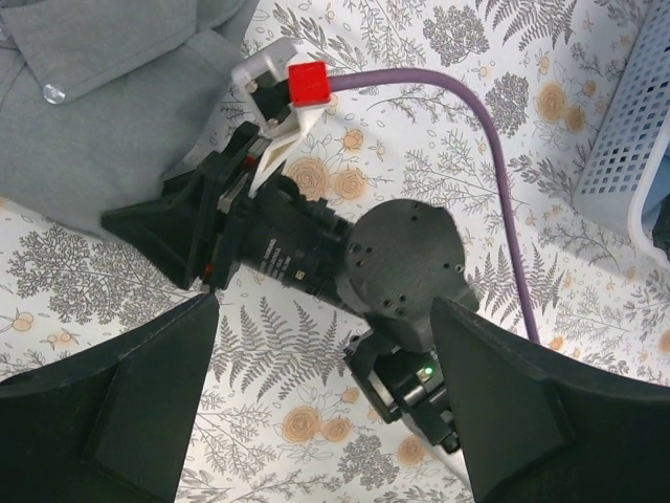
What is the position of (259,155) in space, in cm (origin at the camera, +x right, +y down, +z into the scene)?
(-3.8, -5.6, 23.1)

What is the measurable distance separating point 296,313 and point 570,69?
0.391 m

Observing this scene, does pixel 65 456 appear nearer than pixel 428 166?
Yes

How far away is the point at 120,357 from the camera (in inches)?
3.41

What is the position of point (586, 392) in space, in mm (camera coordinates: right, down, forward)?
(41, 21, 63)

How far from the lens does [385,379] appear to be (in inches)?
9.78

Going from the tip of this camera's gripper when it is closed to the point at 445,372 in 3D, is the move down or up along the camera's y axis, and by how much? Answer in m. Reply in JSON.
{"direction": "down", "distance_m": 0.020}

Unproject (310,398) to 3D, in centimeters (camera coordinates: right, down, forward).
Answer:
(-1.6, 14.1, 40.3)

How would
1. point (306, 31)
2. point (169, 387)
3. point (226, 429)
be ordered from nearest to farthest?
point (169, 387) → point (306, 31) → point (226, 429)

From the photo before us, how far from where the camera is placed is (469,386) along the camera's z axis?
0.111 metres

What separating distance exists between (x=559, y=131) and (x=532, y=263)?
15.0cm

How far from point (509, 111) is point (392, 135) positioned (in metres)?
0.140

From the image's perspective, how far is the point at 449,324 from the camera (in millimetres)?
128

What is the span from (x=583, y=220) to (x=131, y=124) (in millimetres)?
494

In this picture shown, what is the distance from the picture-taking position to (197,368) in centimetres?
12.9

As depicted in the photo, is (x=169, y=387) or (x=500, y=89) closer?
(x=169, y=387)

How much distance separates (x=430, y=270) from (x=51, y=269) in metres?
0.277

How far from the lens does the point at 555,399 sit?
0.228 ft

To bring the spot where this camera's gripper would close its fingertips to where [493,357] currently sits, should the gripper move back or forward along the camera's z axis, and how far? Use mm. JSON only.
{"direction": "back", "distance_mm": 55}

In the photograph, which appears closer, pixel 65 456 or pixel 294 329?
pixel 65 456

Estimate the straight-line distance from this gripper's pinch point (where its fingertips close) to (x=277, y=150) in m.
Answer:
0.107

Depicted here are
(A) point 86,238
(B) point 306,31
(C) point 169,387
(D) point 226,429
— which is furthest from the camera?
(D) point 226,429

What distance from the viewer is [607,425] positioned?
0.056 m

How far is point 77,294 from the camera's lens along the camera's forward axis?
312mm

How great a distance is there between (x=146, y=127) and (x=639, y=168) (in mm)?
422

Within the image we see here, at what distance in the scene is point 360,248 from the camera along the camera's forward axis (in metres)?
0.184

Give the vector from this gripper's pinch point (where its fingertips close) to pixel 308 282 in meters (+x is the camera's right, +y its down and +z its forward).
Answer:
(-0.010, -0.001, 0.108)
